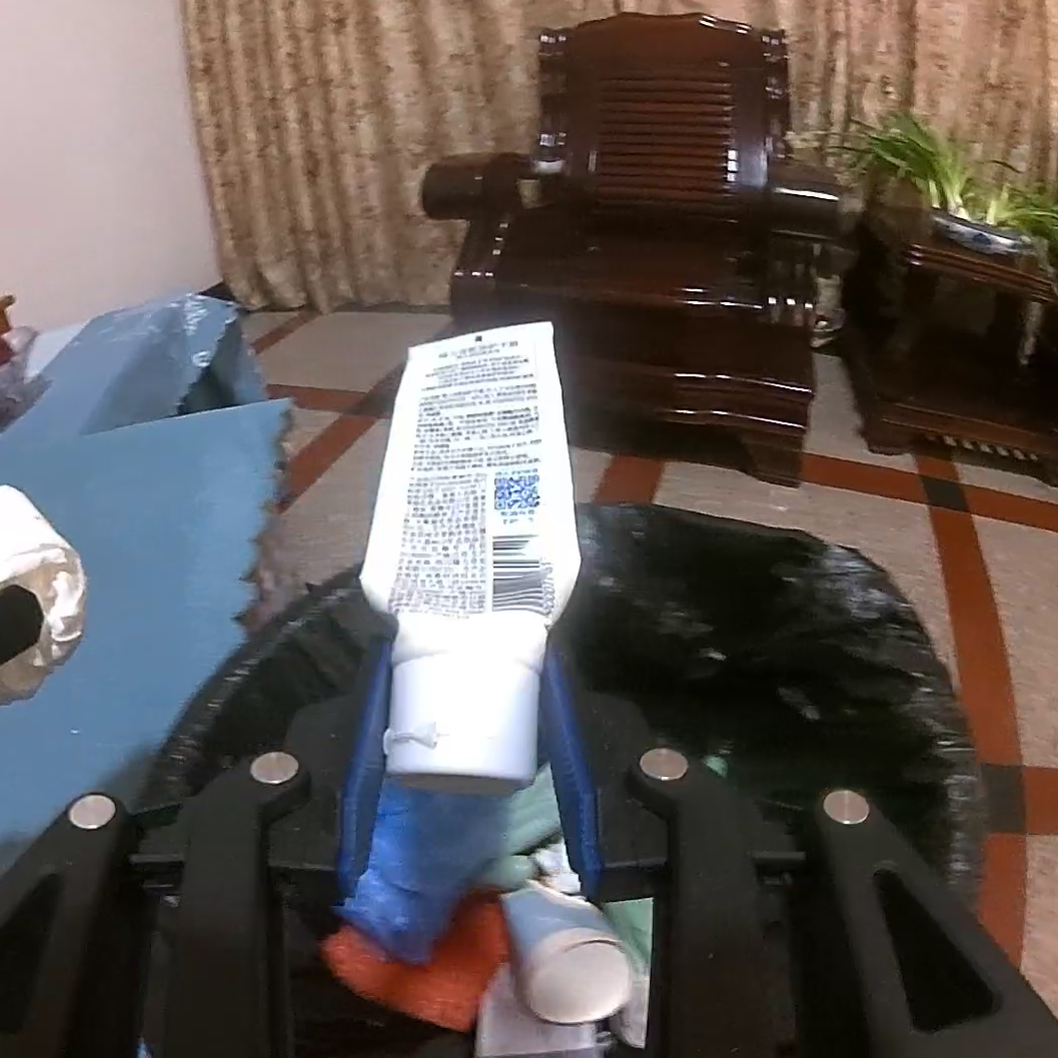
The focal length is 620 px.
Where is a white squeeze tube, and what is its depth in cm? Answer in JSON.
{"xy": [473, 554], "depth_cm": 12.9}
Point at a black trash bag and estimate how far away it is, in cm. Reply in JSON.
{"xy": [763, 649], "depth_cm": 26.2}
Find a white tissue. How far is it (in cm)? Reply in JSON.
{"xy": [12, 545], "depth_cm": 14.4}
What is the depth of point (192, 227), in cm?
226.7
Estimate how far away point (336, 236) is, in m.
2.203
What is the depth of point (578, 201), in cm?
153.5
